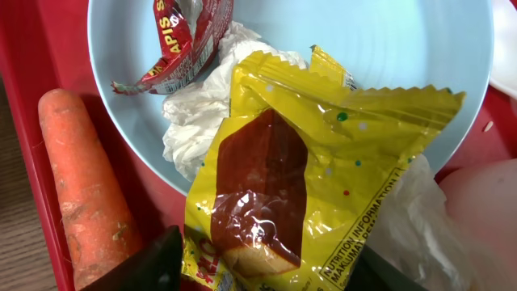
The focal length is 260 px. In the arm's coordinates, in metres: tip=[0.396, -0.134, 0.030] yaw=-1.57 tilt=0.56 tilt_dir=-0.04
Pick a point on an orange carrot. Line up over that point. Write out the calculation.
Orange carrot: pixel (101, 231)
Where the gripper would land: (256, 239)
Error right in the image ≈ -0.063 m
Error up in the image ≈ 0.000 m
Image right, in the arm's axes = (cos(yaw), sin(yaw)) = (cos(-1.57), sin(-1.57)) = (0.001, -1.000)
Image up, in the arm's axes = (-sin(yaw), cos(yaw)) = (1.000, 0.001)
Move = error right * image right + error up * image up = -0.063 * (0.001, -1.000) + 0.000 * (1.000, 0.001) = (0.000, 0.063) m
Goal = tip + move = (0.396, -0.134) + (0.000, 0.063) = (0.396, -0.071) m
Distance to move = sqrt(0.000^2 + 0.063^2) = 0.063 m
Lined up already (within 0.02 m)? 0.063 >= 0.02, so no
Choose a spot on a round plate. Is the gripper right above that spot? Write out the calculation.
Round plate: pixel (408, 44)
Where the gripper would land: (256, 239)
Error right in the image ≈ 0.081 m
Error up in the image ≈ 0.093 m
Image right, in the arm's axes = (cos(yaw), sin(yaw)) = (cos(-1.57), sin(-1.57)) = (0.001, -1.000)
Image up, in the arm's axes = (-sin(yaw), cos(yaw)) = (1.000, 0.001)
Move = error right * image right + error up * image up = 0.081 * (0.001, -1.000) + 0.093 * (1.000, 0.001) = (0.093, -0.081) m
Goal = tip + move = (0.396, -0.134) + (0.093, -0.081) = (0.489, -0.215) m
Distance to move = sqrt(0.093^2 + (-0.081)^2) = 0.123 m
Lined up (within 0.02 m)? 0.123 >= 0.02, so no
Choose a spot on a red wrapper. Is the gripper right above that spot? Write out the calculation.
Red wrapper: pixel (191, 35)
Where the gripper would land: (256, 239)
Error right in the image ≈ -0.023 m
Error up in the image ≈ 0.070 m
Image right, in the arm's axes = (cos(yaw), sin(yaw)) = (cos(-1.57), sin(-1.57)) = (0.001, -1.000)
Image up, in the arm's axes = (-sin(yaw), cos(yaw)) = (1.000, 0.001)
Move = error right * image right + error up * image up = -0.023 * (0.001, -1.000) + 0.070 * (1.000, 0.001) = (0.070, 0.023) m
Goal = tip + move = (0.396, -0.134) + (0.070, 0.023) = (0.466, -0.111) m
Distance to move = sqrt(0.070^2 + 0.023^2) = 0.074 m
Lined up (within 0.02 m)? 0.074 >= 0.02, so no
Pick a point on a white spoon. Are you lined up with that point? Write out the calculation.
White spoon: pixel (503, 78)
Where the gripper would land: (256, 239)
Error right in the image ≈ 0.126 m
Error up in the image ≈ 0.074 m
Image right, in the arm's axes = (cos(yaw), sin(yaw)) = (cos(-1.57), sin(-1.57)) = (0.001, -1.000)
Image up, in the arm's axes = (-sin(yaw), cos(yaw)) = (1.000, 0.001)
Move = error right * image right + error up * image up = 0.126 * (0.001, -1.000) + 0.074 * (1.000, 0.001) = (0.074, -0.126) m
Goal = tip + move = (0.396, -0.134) + (0.074, -0.126) = (0.470, -0.260) m
Distance to move = sqrt(0.074^2 + (-0.126)^2) = 0.146 m
Lined up (within 0.02 m)? 0.146 >= 0.02, so no
